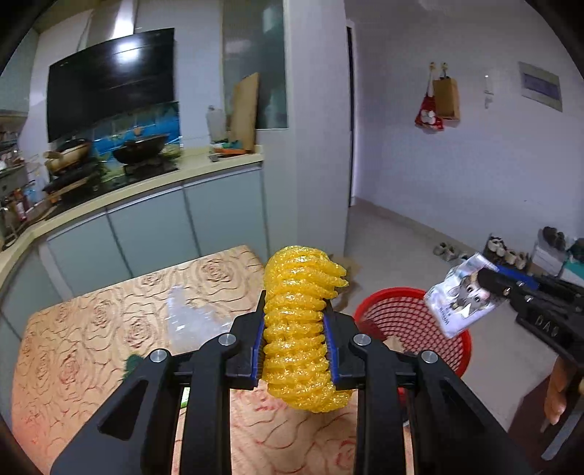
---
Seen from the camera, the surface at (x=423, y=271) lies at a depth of 1407 millimetres.
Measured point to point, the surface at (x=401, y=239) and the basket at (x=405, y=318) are 1588 millimetres apart.
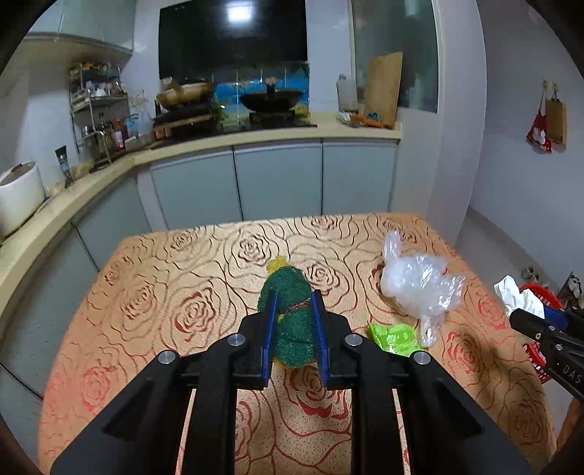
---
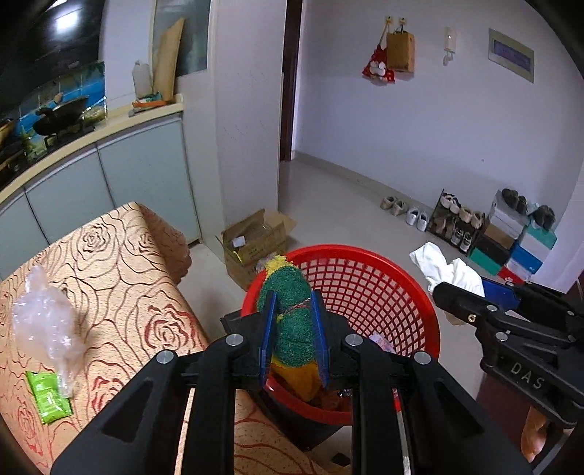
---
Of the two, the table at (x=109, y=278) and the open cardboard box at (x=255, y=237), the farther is the open cardboard box.
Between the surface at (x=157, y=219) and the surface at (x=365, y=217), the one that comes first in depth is the surface at (x=157, y=219).
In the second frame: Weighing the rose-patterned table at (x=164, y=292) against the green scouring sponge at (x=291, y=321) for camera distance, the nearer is the green scouring sponge.
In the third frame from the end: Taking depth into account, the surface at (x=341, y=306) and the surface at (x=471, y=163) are 1465 millimetres apart.
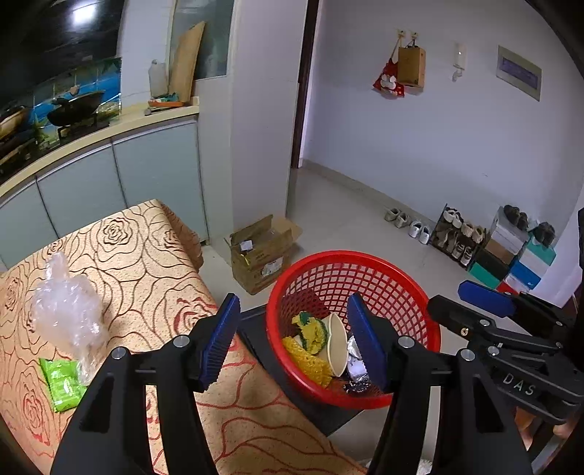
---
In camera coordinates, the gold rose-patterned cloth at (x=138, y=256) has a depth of 246 millimetres.
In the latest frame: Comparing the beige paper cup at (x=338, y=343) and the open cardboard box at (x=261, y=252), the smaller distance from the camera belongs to the beige paper cup.
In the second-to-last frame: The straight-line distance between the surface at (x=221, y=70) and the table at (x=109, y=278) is 676 millimetres.
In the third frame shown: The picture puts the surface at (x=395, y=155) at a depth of 1581 millimetres.
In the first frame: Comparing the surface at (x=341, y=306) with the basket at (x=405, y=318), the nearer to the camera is the basket at (x=405, y=318).
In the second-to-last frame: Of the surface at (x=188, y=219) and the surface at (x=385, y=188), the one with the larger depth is the surface at (x=385, y=188).
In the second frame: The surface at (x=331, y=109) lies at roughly 1256 millimetres from the camera.
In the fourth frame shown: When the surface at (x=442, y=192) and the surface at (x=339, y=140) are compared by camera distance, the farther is the surface at (x=339, y=140).
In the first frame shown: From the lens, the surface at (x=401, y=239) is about 1778 millimetres away.
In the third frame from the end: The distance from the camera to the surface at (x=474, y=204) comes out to 1688 millimetres.
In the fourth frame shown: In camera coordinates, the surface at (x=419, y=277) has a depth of 1210 millimetres.
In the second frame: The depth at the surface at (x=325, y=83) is 1147 millimetres.
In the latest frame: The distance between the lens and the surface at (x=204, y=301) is 212 millimetres.
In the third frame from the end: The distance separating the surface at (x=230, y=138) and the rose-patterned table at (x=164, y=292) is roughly 688 millimetres.
